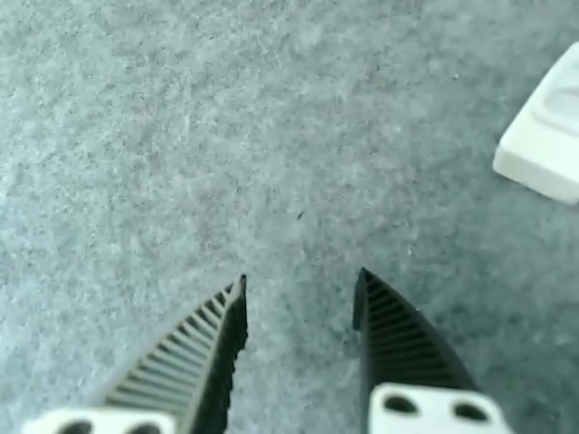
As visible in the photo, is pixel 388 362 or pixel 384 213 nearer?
pixel 388 362

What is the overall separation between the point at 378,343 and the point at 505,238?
0.319ft

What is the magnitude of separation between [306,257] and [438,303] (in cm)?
5.6

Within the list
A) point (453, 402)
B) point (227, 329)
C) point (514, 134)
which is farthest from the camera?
point (514, 134)

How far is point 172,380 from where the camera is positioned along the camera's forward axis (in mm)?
86

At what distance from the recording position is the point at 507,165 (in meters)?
0.16

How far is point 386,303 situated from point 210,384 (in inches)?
2.03

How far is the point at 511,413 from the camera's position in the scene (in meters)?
0.15

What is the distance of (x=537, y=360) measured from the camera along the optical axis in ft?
0.51

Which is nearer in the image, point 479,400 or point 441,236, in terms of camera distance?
point 479,400

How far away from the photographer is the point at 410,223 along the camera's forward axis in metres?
0.17

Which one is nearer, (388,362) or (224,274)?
(388,362)

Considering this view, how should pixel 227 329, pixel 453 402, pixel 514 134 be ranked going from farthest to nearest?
pixel 514 134 → pixel 227 329 → pixel 453 402

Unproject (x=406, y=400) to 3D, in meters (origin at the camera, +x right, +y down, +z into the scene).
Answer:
(0.023, 0.034, 0.075)

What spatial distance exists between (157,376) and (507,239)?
142 mm

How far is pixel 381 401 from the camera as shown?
74 millimetres

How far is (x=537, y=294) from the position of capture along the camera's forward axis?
0.16 m

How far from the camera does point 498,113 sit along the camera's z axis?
0.568ft

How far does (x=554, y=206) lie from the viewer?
0.16 m

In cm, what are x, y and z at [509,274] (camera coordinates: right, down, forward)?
(9.0, 2.4, 16.2)

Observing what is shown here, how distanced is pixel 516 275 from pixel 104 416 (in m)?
0.15

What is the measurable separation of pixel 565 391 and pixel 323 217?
0.11m

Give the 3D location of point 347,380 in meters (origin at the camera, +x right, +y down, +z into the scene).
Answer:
(0.027, 0.067, 0.167)
